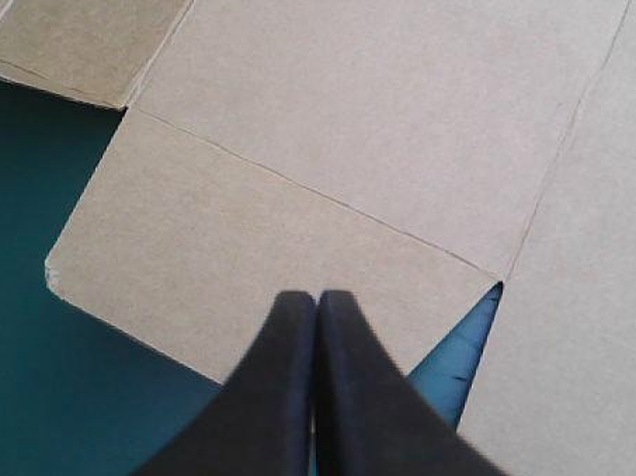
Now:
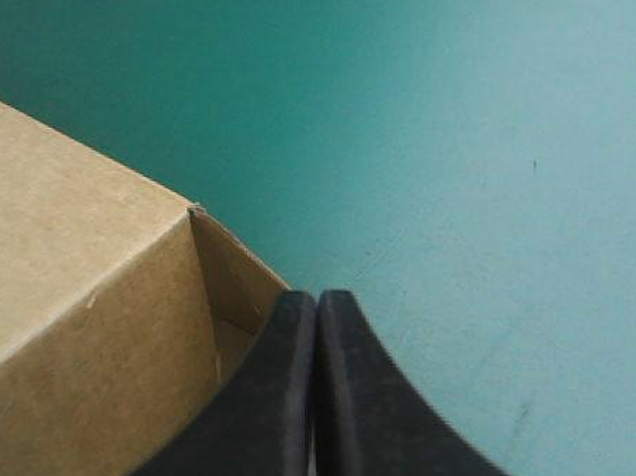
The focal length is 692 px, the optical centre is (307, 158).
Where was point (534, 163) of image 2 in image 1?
out of view
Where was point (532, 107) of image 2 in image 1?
out of view
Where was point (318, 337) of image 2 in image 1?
on the gripper
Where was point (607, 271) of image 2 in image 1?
out of view
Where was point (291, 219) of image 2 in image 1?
out of view
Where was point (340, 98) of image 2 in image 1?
out of view
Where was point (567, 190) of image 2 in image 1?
out of view
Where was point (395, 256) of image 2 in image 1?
out of view
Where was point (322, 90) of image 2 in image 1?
out of view
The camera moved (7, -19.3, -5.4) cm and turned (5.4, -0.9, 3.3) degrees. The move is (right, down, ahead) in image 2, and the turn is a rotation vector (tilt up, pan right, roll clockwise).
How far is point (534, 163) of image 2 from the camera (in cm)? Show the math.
Match in image 1: out of view, so can't triangulate
Estimated depth ≈ 42.9 cm
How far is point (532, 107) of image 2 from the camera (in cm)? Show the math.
Match in image 1: out of view, so can't triangulate
Estimated depth ≈ 44.5 cm
